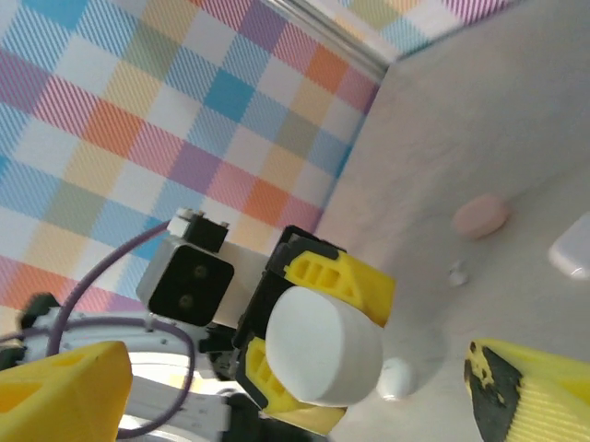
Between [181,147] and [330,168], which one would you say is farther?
[330,168]

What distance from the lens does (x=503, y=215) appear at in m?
0.403

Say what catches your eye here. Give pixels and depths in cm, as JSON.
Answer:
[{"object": "case", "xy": [323, 345], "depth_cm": 13.2}]

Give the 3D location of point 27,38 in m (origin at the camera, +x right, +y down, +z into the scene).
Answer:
(-0.479, -0.335, 0.653)

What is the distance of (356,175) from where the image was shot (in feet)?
2.523

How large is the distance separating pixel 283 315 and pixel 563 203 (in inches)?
13.73

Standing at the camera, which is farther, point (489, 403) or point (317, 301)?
point (317, 301)

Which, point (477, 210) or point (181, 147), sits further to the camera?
point (181, 147)

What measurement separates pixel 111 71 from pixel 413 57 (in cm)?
61.8

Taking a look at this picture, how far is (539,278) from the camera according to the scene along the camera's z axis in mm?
351

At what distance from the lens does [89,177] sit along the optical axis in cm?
71.0

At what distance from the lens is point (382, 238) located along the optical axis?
60.0 cm

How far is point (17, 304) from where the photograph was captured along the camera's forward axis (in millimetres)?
689

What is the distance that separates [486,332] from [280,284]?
0.919 ft

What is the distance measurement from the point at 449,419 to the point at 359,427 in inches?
5.52

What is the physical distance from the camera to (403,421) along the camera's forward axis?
418 mm

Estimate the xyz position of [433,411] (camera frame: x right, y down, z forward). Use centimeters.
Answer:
(15.6, 20.6, 39.1)

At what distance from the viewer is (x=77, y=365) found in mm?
76
